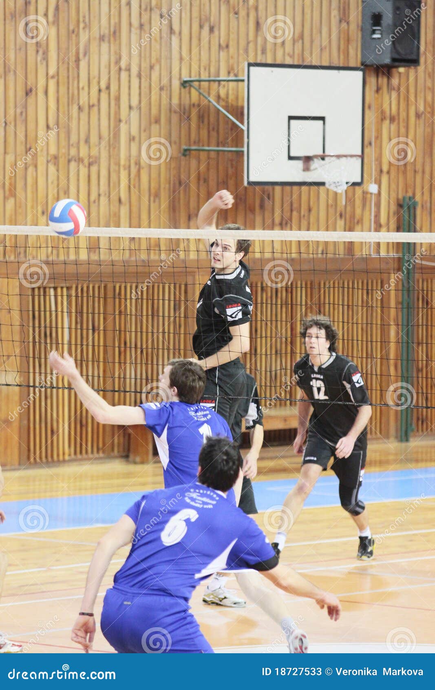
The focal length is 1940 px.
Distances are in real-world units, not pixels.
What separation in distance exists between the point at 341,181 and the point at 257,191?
46.4 inches

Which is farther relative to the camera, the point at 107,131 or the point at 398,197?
the point at 398,197

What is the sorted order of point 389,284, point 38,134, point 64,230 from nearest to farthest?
point 64,230 → point 38,134 → point 389,284

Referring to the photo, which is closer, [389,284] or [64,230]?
[64,230]

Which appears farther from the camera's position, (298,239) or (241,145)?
(241,145)

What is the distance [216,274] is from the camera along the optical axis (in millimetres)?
13656

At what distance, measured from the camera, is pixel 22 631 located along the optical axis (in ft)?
37.9

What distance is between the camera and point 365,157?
28984 millimetres

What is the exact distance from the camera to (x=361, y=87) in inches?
1070

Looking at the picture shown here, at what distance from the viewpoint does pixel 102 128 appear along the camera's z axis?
82.4 ft

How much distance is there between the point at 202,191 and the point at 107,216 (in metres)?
1.81

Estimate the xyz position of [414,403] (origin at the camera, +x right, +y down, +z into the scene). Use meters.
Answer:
(3.07, 0.90, 30.23)

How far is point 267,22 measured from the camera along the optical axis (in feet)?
89.4

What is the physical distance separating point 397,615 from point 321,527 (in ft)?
20.3

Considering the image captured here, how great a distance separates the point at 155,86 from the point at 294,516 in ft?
37.8

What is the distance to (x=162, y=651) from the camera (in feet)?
25.5

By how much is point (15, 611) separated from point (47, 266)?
12144mm

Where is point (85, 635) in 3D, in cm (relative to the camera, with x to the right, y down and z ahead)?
(-54, 119, 799)

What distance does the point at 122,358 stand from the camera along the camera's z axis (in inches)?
1003

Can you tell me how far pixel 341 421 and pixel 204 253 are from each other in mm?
10862

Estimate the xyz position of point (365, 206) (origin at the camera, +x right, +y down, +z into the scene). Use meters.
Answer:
(2.22, -2.08, 29.19)

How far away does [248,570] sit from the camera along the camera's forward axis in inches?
388

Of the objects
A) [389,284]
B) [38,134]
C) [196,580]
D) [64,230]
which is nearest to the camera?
[196,580]
